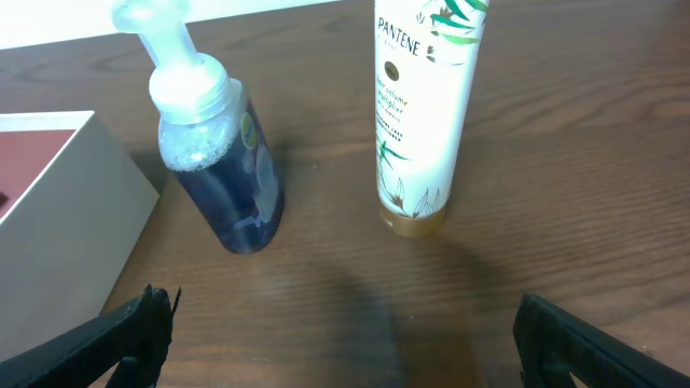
(1) What move in the plane normal to the approach direction makes the tool tip face the foam pump bottle seen at [211, 141] head-on? Give it in metres. Return JSON. Count right and up as positive.
Solution: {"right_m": -0.071, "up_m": 0.018}
(2) What move in the plane normal to the approach direction makes the tool tip face the white Pantene tube seen at [429, 30] head-on? Give it in metres. Return JSON. Use signs: + is right and up.
Solution: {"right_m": 0.034, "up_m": 0.072}
(3) From this vantage point, how far off is the white Pantene tube seen at [429, 30]? Give it in metres. Return JSON.
Solution: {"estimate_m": 0.137}
